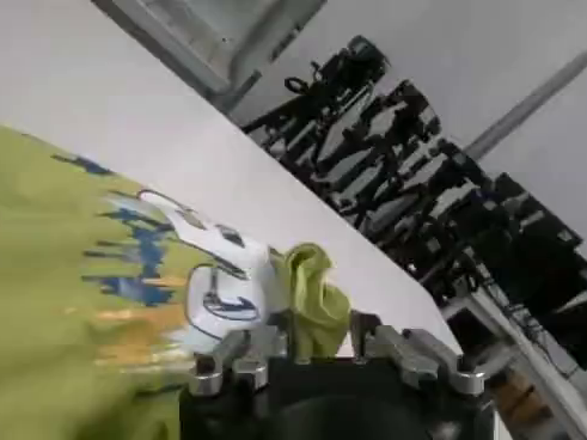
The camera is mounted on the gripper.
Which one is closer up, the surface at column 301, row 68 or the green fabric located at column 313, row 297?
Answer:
The green fabric located at column 313, row 297.
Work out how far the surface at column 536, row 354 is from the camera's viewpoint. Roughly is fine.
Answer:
1721 mm.
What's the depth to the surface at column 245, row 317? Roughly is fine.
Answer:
222 mm.
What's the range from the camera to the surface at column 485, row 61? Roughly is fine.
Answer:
1641 mm.
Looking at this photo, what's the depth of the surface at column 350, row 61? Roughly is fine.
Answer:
1120 mm.
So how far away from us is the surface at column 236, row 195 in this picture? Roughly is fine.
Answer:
401 mm.
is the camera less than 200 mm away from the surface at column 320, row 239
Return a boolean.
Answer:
False
